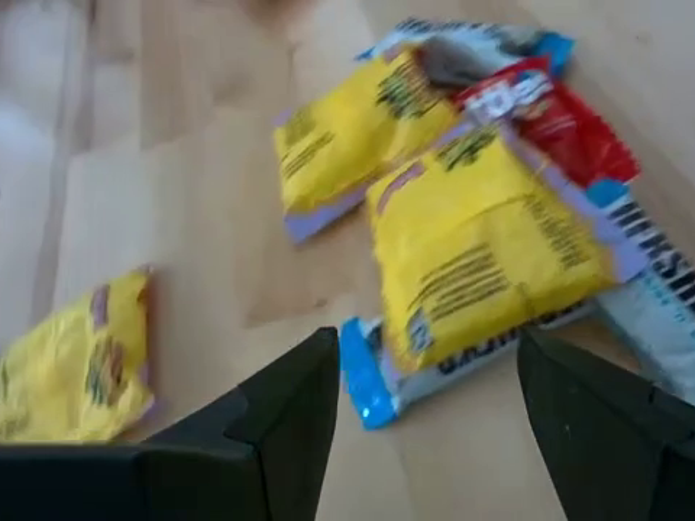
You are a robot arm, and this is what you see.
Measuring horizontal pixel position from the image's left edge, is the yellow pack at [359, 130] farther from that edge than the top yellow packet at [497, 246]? no
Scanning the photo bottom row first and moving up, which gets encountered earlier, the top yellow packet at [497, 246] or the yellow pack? the top yellow packet
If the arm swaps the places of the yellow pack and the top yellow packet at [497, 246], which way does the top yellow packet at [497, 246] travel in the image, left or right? left
